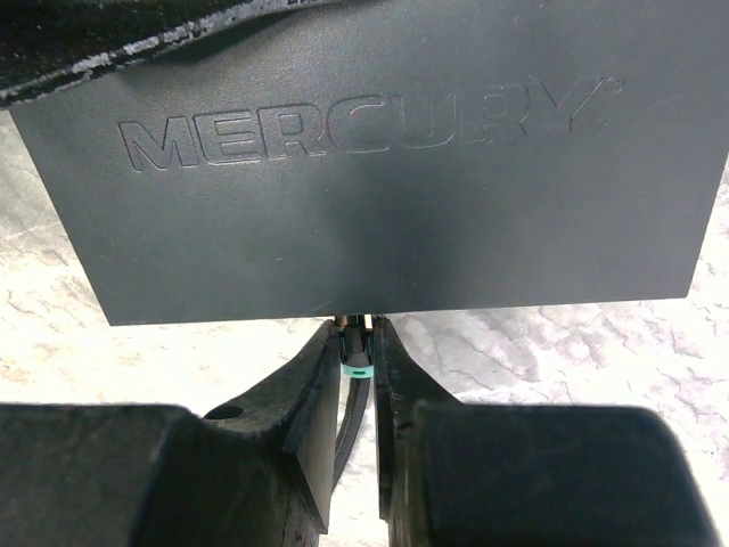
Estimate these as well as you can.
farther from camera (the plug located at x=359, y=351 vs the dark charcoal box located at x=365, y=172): the plug
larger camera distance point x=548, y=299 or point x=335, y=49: point x=548, y=299
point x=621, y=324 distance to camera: 15 cm
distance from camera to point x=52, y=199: 11 cm
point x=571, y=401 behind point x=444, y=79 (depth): 7 cm
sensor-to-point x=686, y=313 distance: 14 cm
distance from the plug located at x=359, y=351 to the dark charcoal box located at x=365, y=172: 6 cm
